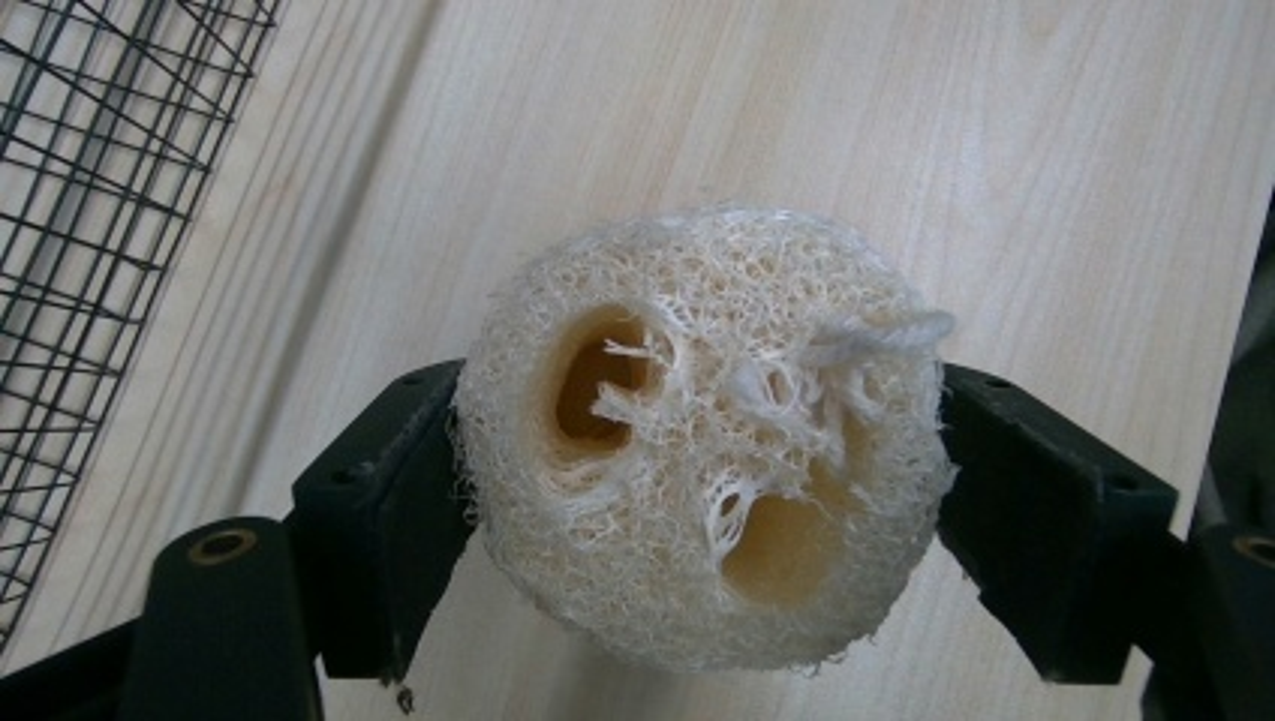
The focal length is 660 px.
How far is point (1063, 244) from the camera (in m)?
0.163
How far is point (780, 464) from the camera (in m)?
0.079
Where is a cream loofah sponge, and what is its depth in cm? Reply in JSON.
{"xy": [696, 398], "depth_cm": 7.9}
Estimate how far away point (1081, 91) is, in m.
0.167
